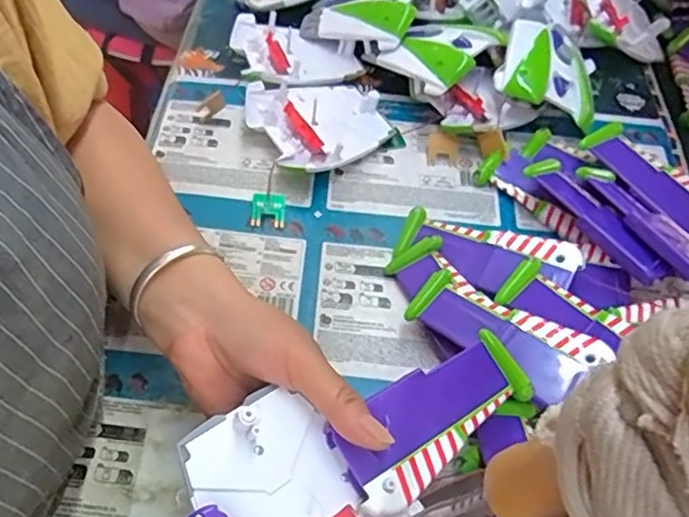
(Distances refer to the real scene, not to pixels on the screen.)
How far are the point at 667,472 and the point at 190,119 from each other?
0.483 metres

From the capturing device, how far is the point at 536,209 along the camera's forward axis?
1.590 ft

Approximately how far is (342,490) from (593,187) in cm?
30.1

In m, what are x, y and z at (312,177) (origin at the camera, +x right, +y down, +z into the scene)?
(-0.026, -0.062, 0.484)

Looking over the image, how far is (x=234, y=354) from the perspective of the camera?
0.969ft

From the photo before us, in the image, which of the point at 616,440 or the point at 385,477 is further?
the point at 385,477

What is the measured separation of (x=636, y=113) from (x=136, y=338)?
18.52 inches

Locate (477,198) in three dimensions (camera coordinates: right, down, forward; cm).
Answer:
(10.4, -4.6, 49.6)

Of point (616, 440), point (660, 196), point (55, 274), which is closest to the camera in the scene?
point (616, 440)

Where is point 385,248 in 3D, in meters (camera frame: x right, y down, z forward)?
(0.030, -0.007, 0.457)

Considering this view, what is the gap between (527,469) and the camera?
0.514 feet

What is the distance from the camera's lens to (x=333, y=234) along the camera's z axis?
1.509ft

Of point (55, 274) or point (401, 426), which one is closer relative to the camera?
point (55, 274)

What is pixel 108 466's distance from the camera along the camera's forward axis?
0.336m

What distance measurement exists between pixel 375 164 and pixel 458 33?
0.428ft

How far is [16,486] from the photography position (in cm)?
23.6

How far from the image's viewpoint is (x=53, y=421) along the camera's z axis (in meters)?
0.259

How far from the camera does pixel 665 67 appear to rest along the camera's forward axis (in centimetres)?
61.9

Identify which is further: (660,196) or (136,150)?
(660,196)

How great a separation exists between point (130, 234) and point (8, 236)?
0.360 feet

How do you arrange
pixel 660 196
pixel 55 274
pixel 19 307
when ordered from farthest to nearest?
1. pixel 660 196
2. pixel 55 274
3. pixel 19 307

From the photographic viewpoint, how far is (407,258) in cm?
44.2

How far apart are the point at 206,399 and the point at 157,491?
0.075 meters
